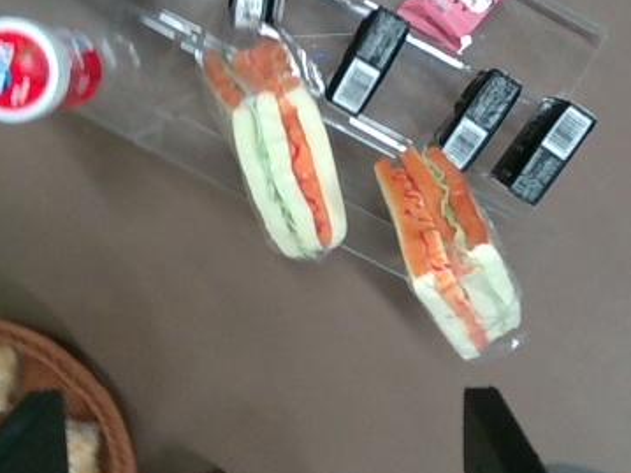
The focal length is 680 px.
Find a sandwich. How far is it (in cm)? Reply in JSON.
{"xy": [459, 276], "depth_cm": 35.7}
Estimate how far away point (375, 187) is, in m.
0.604
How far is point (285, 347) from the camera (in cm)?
62.6
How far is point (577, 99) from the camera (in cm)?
59.3
